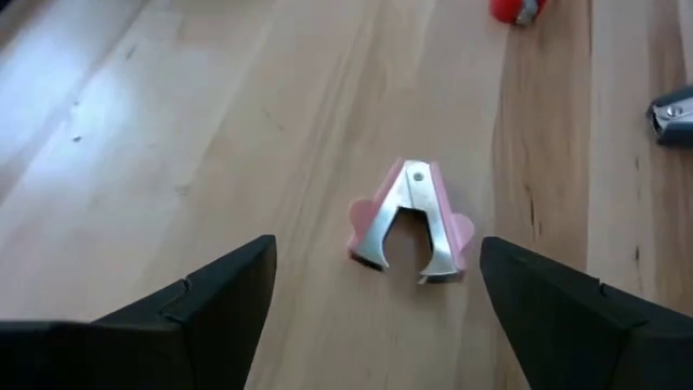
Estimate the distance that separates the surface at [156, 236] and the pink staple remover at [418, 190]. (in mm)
Approx. 121 millimeters

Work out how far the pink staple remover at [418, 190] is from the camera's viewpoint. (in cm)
Approx. 14.8 centimeters

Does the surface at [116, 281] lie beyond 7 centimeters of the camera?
Yes

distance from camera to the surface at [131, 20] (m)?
Approx. 0.226 meters

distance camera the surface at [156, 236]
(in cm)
Approx. 16.1 centimeters

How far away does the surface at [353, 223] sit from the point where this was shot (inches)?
Approx. 6.0 inches

